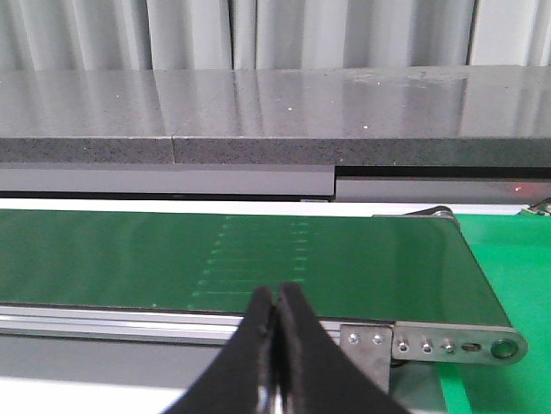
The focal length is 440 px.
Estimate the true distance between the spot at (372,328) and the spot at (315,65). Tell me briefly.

Close to 104.3cm.

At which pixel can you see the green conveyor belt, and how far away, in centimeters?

(124,258), 37.5cm

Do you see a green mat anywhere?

yes

